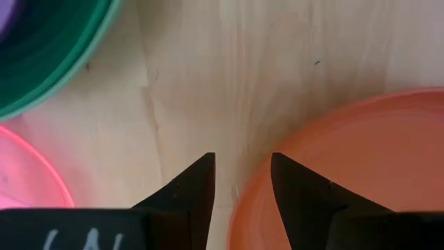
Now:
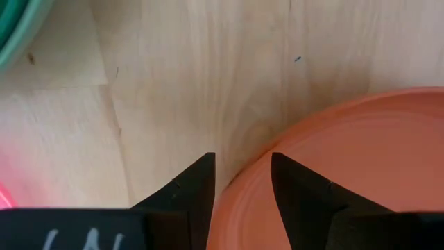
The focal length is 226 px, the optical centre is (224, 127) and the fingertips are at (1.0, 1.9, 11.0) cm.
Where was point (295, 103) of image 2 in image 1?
[315, 101]
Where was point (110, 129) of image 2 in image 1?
[149, 126]
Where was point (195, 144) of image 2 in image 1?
[222, 139]
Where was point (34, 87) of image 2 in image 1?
[88, 90]
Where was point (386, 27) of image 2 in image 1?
[400, 32]
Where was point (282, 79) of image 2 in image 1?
[302, 80]
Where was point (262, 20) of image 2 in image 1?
[285, 28]
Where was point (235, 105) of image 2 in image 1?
[259, 104]
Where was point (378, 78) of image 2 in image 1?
[391, 79]
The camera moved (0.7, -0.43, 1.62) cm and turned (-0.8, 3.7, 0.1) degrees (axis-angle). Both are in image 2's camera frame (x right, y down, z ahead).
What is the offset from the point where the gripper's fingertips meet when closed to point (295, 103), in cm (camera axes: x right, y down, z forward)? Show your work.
Same point in image 1: (315, 101)
Lens distortion: small
With the camera's turn undone = (315, 101) rotated by (0.8, -3.7, -0.1) degrees = (299, 98)
Shift in y = 98 - 103 = -5 px, too small to triangulate
Depth ≈ 12.8 cm
Right of the camera = (x - centre x) · depth / focal length = (295 - 224) · 12.8 / 226 = 4.0 cm
Down from the camera = (y - centre y) · depth / focal length = (103 - 127) · 12.8 / 226 = -1.4 cm
From the fingertips = (right, down, depth) - fingertips = (4.0, -1.4, 12.8) - (1.0, 1.9, 11.0) = (3.0, -3.3, 1.8) cm
Is that point where the fingertips would close? no
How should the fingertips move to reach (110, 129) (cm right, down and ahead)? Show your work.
Same point in image 1: (149, 126)
Lens distortion: small
With the camera's turn undone = (149, 126) rotated by (0.8, -3.7, -0.1) degrees = (132, 123)
Shift in x = 132 - 110 = 22 px
Pixels from centre = 132 - 224 = -92 px
Depth = (focal length · move right - pixels from centre · move ahead) / shift = (226 · 0.7 - (-92) · 1.62) / 22 = (158.2 - (-149.04)) / 22 = 307.24 / 22 = 14.0 cm
Right of the camera = (x - centre x) · depth / focal length = (110 - 224) · 14.0 / 226 = -7.1 cm
Down from the camera = (y - centre y) · depth / focal length = (129 - 127) · 14.0 / 226 = 0.1 cm
From the fingertips = (right, down, depth) - fingertips = (-7.1, 0.1, 14.0) - (1.0, 1.9, 11.0) = (-8.1, -1.8, 3.0) cm
Is that point where the fingertips would close? no
